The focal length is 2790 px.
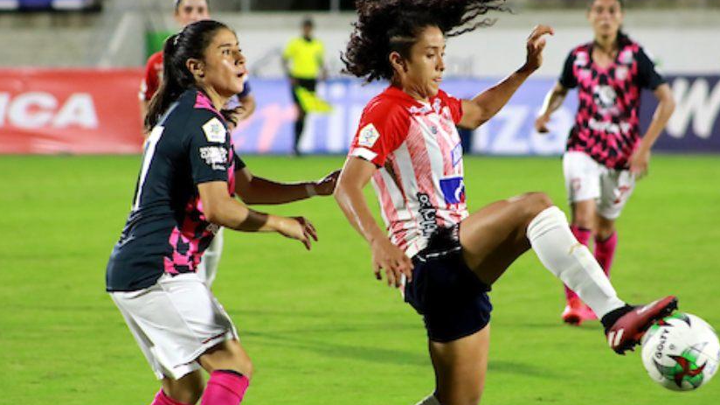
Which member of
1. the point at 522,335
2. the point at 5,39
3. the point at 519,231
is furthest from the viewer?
the point at 5,39

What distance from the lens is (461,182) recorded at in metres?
10.9

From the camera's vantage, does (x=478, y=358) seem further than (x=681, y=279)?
No

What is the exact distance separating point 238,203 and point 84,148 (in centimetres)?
3928

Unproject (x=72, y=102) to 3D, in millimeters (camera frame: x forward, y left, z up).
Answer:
(48491, 4991, 1727)

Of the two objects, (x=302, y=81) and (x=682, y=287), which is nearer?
(x=682, y=287)

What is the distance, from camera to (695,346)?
984 cm

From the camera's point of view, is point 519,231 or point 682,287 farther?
point 682,287

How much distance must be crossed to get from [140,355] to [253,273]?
23.3 feet

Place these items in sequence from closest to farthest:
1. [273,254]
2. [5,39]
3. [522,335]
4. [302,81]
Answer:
[522,335] < [273,254] < [302,81] < [5,39]

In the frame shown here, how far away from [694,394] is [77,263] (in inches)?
430

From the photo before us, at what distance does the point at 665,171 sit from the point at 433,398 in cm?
3152

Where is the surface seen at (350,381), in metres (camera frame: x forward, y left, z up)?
(15.46, 0.05, -0.99)

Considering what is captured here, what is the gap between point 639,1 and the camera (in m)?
56.5

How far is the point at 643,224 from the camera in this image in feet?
99.0

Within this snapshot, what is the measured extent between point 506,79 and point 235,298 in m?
9.29

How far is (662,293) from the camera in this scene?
69.3 ft

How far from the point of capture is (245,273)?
24.1 meters

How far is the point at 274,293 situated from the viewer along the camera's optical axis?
21.9 metres

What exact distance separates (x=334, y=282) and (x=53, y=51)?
36638 millimetres

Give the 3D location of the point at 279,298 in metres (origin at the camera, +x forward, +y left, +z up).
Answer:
(21.41, 0.62, -0.74)

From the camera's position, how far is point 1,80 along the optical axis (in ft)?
159

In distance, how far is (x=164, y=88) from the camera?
1055 centimetres
